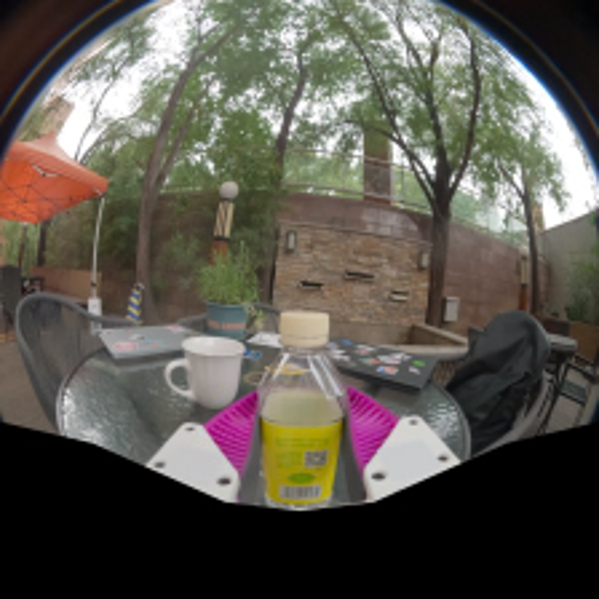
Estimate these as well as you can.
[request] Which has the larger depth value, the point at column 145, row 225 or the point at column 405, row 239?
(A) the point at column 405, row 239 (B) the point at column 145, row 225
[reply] A
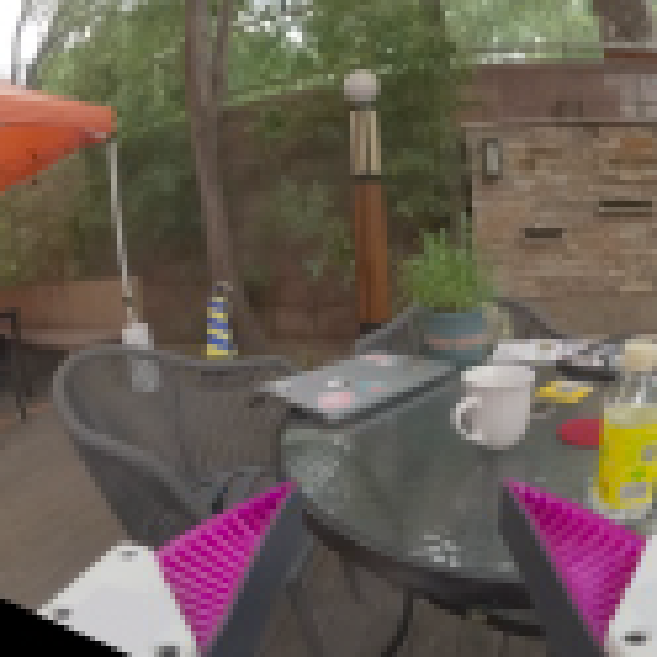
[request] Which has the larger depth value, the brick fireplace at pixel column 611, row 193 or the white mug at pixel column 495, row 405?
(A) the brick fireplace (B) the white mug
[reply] A
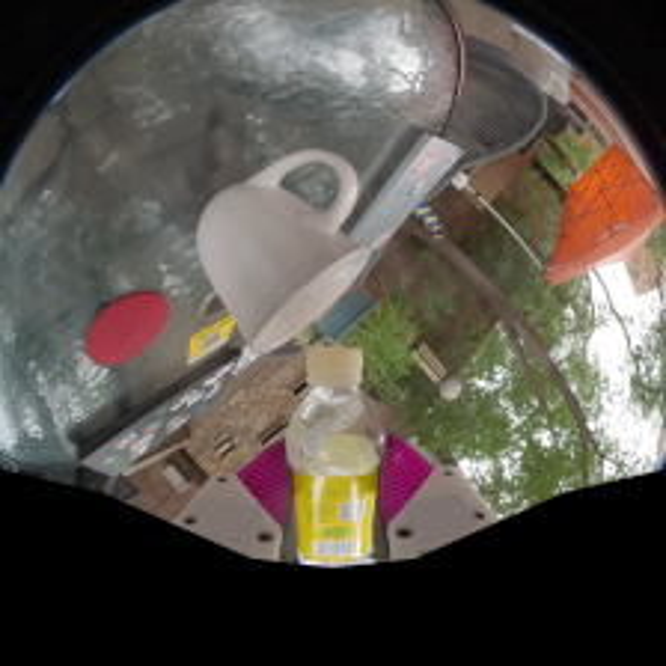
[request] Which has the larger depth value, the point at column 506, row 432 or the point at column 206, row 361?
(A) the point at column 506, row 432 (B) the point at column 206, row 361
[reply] A
